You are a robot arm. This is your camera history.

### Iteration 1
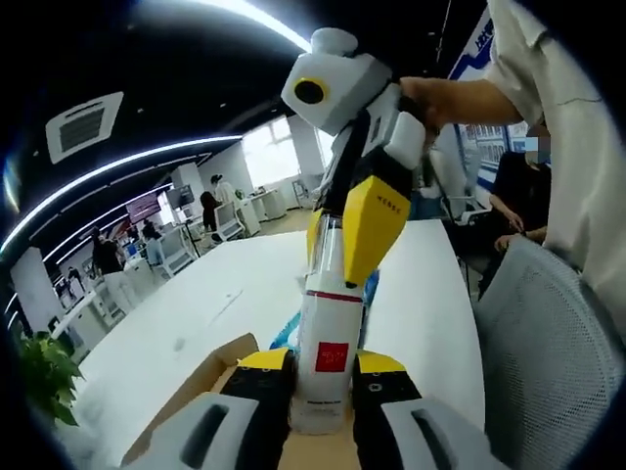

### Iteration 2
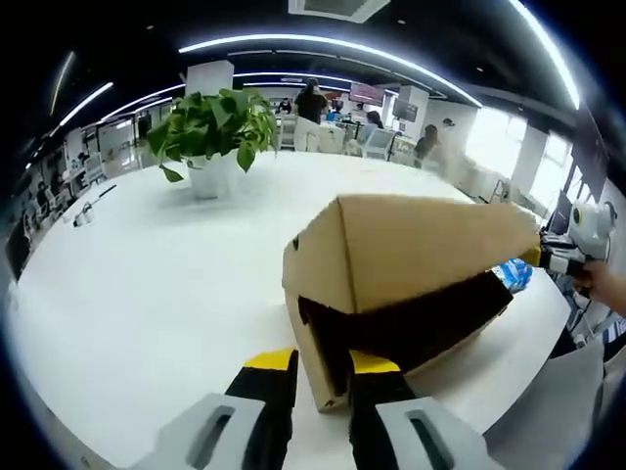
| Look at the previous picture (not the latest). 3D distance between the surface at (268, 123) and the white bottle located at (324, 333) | 535.2 cm. |
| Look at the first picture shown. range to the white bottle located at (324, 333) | 9.3 cm. |
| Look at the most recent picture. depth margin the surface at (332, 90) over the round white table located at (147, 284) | 443.3 cm. |
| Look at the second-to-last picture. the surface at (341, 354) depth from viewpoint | 9.1 cm. |
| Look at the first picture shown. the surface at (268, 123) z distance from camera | 415.9 cm. |
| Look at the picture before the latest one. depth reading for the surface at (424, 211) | 156.5 cm. |
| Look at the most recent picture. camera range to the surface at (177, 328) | 21.1 cm. |
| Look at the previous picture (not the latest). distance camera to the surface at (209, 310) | 50.2 cm. |
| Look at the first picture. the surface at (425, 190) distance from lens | 151.6 cm. |
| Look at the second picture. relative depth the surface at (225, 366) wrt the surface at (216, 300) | -6.8 cm. |
